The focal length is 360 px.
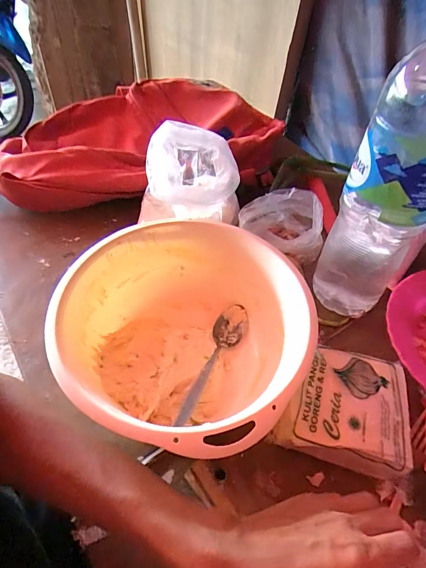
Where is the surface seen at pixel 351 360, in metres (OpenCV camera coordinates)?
(0.144, 0.080, 0.373)

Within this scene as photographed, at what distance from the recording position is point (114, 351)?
0.399 meters

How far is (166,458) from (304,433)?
0.134m

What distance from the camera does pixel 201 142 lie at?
0.491 m

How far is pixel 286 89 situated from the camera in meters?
1.021

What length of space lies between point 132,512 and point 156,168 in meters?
0.368

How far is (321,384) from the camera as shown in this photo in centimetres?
34.6

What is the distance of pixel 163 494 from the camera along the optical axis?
10.34 inches

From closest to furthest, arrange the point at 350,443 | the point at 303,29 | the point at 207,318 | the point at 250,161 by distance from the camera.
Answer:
the point at 350,443
the point at 207,318
the point at 250,161
the point at 303,29

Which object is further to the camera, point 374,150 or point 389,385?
point 389,385

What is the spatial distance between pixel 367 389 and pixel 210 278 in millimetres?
212

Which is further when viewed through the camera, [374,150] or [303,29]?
[303,29]

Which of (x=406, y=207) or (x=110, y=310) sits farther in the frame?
(x=110, y=310)

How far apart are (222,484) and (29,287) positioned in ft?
1.111

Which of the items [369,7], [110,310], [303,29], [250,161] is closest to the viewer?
[110,310]

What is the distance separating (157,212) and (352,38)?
679mm

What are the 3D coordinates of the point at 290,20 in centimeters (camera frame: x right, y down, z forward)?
(22.1, -75.0, 101.8)

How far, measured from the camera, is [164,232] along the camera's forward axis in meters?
0.416

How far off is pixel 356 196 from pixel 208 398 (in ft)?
0.827

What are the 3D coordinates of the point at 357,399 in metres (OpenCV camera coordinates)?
(0.138, 0.111, 0.341)

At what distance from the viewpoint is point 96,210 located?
0.565 metres

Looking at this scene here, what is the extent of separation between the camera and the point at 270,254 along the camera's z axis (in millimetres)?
396

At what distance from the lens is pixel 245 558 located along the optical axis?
0.224 metres
